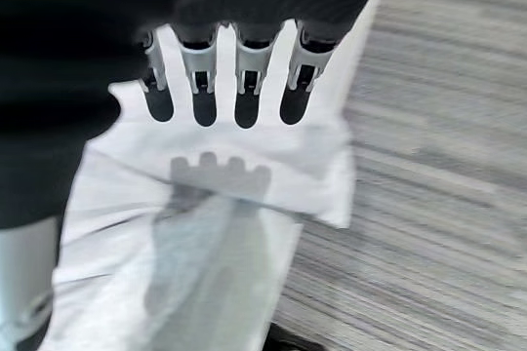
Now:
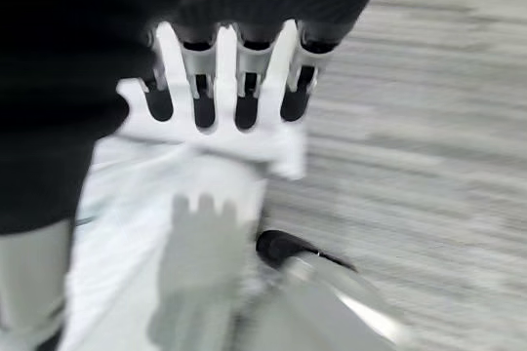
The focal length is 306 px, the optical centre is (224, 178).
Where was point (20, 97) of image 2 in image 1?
on the gripper
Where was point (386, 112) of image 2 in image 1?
[441, 126]
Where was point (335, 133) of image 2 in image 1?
[378, 144]
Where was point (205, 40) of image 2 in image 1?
on the gripper
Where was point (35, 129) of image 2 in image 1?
on the gripper
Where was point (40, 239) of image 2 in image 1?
on the gripper
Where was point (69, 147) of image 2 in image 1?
on the gripper
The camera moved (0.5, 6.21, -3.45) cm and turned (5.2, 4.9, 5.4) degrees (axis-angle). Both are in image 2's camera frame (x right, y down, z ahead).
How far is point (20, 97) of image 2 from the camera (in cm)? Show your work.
Same point in image 1: it moves with the camera, so can't triangulate
Estimated depth: about 5.0 cm
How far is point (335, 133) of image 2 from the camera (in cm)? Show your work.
Same point in image 1: (378, 144)
Lens distortion: small
Without the rotation = (378, 144) rotated by (-5.2, -4.9, -5.4) degrees = (343, 160)
Shift in y = 160 - 133 = 27 px
Pixels from centre = 160 - 178 = -18 px
Depth = (focal length * move down - pixels from centre * move ahead) / shift = (306 * 6.21 - (-18) * (-3.45)) / 27 = (1900.26 - 62.1) / 27 = 1838.16 / 27 = 68.1 cm
